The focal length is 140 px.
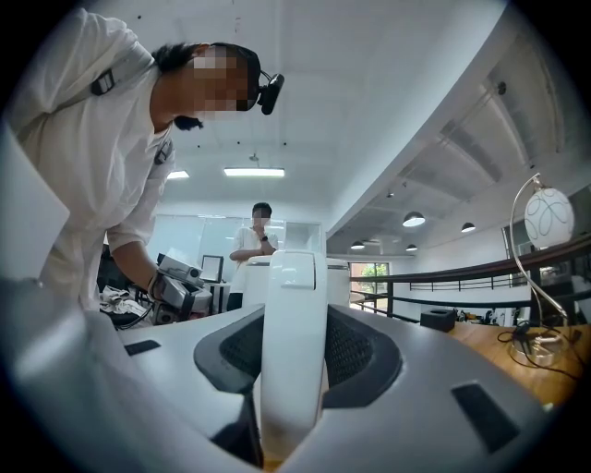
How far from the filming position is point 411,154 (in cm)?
107.6

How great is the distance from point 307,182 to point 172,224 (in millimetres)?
4276

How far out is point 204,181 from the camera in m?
3.783

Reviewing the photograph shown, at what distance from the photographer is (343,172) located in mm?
2741

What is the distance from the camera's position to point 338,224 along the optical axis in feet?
9.990

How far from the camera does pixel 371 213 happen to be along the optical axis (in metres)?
4.771

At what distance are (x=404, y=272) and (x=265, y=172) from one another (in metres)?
7.275

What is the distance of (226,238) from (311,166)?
2.894 m

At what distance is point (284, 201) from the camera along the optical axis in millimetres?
3778

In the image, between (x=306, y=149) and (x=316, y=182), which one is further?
(x=316, y=182)

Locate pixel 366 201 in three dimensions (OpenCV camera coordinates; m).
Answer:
(1.133, -0.540, 2.089)

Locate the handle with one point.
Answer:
(293, 341)

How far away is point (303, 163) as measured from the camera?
10.895 ft

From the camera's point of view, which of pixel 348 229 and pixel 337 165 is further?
pixel 348 229

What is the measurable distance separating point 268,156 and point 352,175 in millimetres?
2089

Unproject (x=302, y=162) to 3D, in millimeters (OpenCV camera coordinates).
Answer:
(159, -1835, 3266)

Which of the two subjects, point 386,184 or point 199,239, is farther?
point 199,239

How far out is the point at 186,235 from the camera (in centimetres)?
333.0
